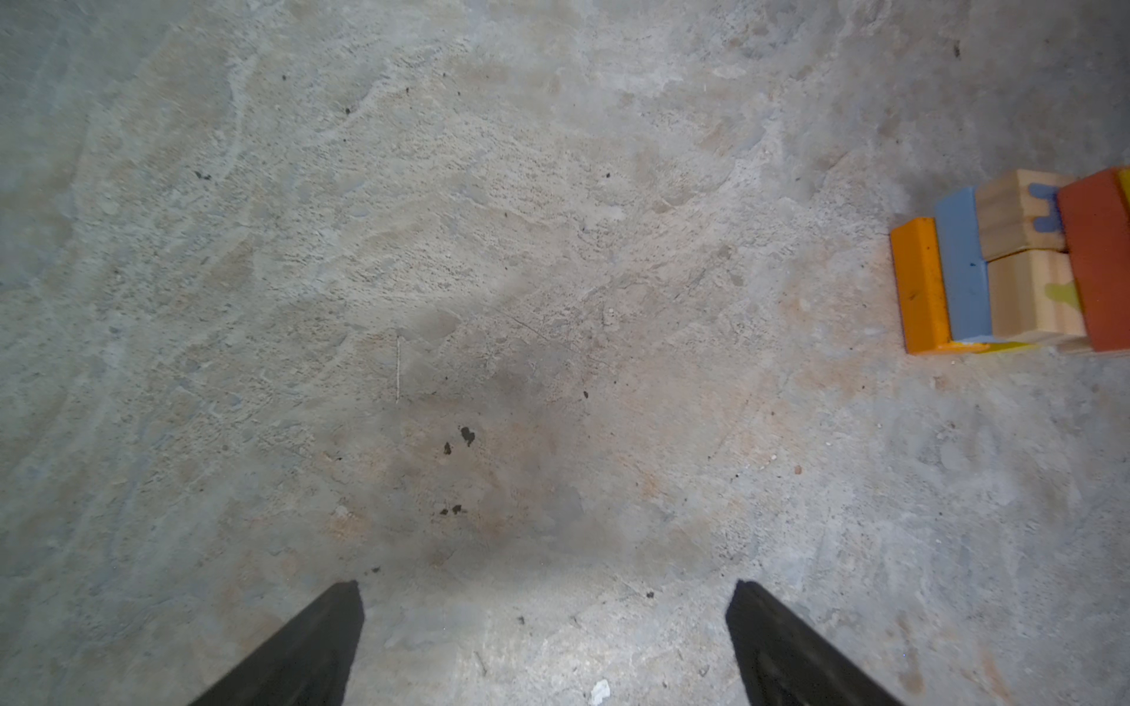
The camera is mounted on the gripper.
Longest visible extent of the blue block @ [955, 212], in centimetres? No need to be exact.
6 cm.
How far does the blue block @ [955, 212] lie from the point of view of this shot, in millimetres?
172 mm.
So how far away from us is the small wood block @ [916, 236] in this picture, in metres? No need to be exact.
0.18 m.
